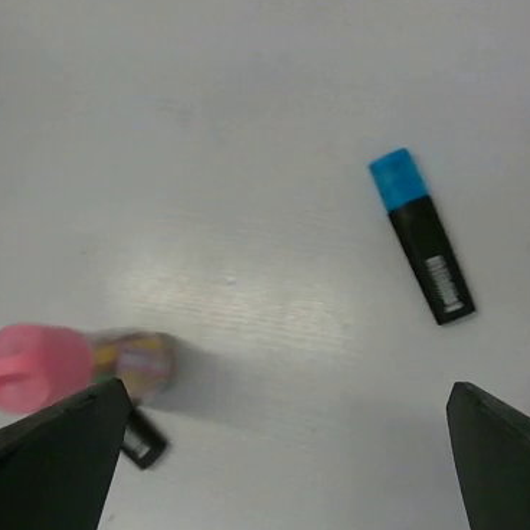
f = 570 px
Q: Where does the blue-capped marker near <422, 236> sit laterally compared with the fingertips (centimeters)?
A: 7.1 cm right.
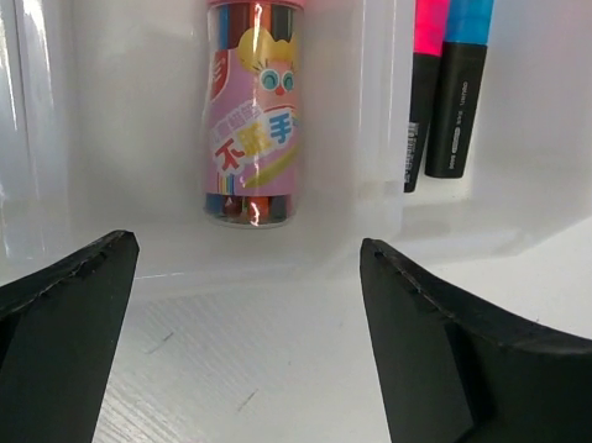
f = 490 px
Q: Where does the pink-capped marker near <428, 95> sit laterally compared with the fingertips (centimeters)?
A: 9.1 cm right.
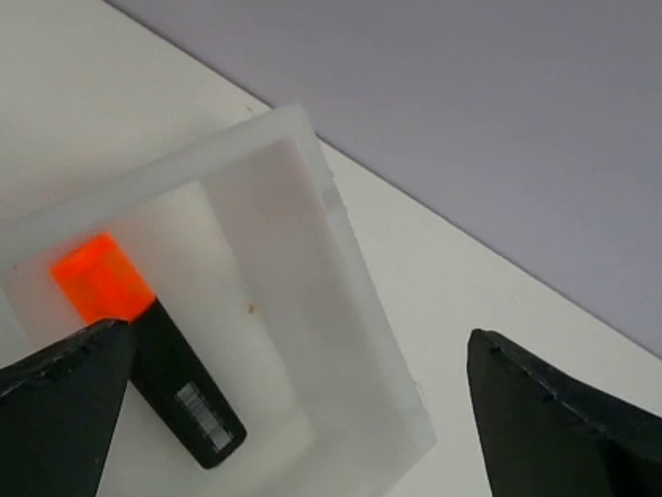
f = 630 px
Q: Where does the translucent tray near <354, 280> sit laterally compared with the fingertips (centimeters)?
A: 1.8 cm right.
